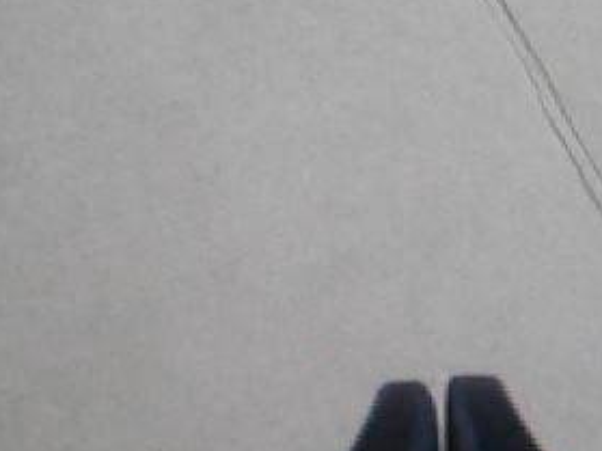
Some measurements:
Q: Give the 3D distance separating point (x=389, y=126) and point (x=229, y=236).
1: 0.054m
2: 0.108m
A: 1: 0.054m
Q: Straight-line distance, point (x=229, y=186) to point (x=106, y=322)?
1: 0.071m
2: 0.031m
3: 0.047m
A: 3: 0.047m
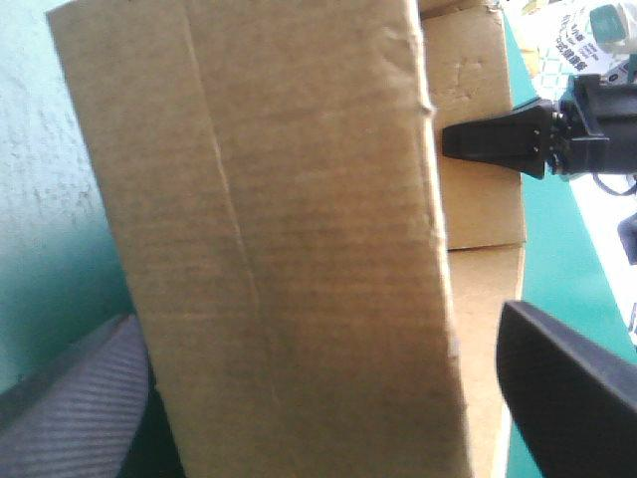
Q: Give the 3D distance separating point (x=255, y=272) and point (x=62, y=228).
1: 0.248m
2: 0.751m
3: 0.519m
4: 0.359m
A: 1: 0.248m
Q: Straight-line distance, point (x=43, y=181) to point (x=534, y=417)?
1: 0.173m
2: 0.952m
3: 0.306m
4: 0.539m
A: 3: 0.306m
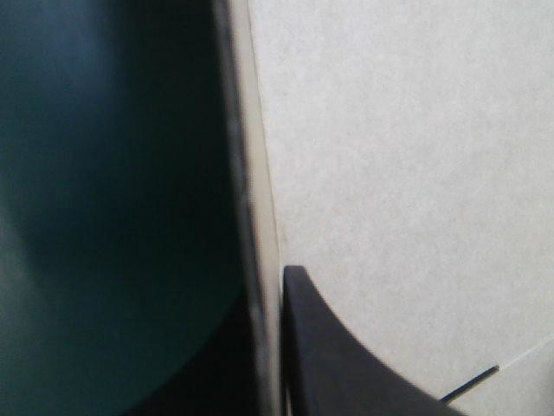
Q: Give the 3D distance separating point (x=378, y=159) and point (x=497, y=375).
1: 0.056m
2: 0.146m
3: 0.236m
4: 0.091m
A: 2: 0.146m
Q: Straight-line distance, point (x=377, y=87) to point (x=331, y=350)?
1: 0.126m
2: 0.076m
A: 1: 0.126m
